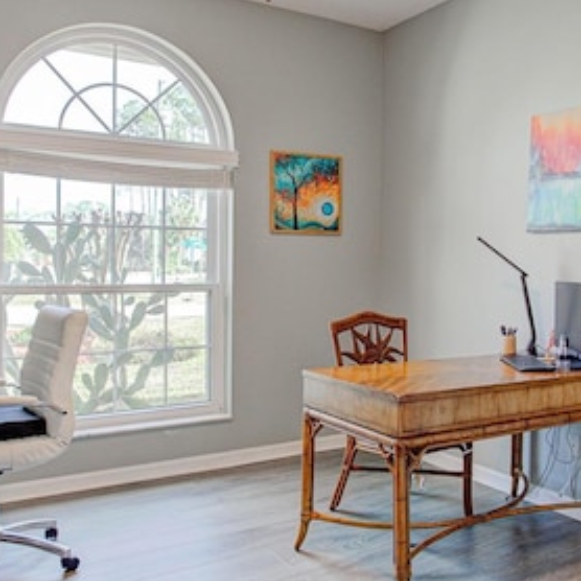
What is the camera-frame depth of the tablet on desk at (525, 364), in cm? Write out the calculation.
Opposite edges: (503, 363), (554, 363)
Actual size across the line of sight ~ 22.9 cm
Apparent size = 554 - 503 = 51 px
Focal length ~ 690 px
Distance from the camera = focal length * actual size / apparent size = 690 * 22.9 / 51 = 309.8 cm
